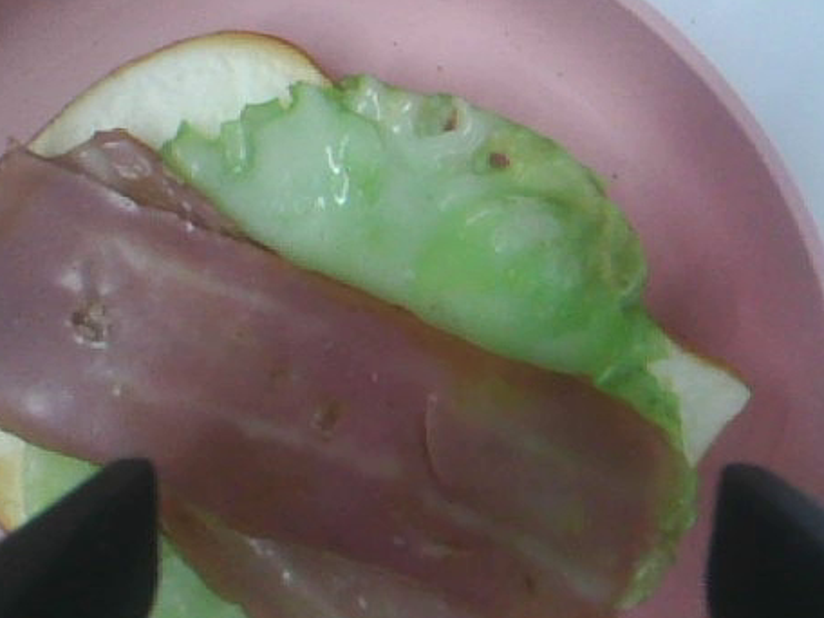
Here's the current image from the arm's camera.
**Calculate the gripper-frame translation, excluding approach, that aligns the gripper with the white bread slice seen at x=168, y=84.**
Slide 4.6cm to the left and 5.0cm up.

**How far is it from the fingertips to the green lettuce leaf seen at x=438, y=219?**
My estimate: 6.1cm.

**Teleop check — nudging the hand 14cm forward, would it still be short of the white bread slice seen at x=168, y=84?**
Nope.

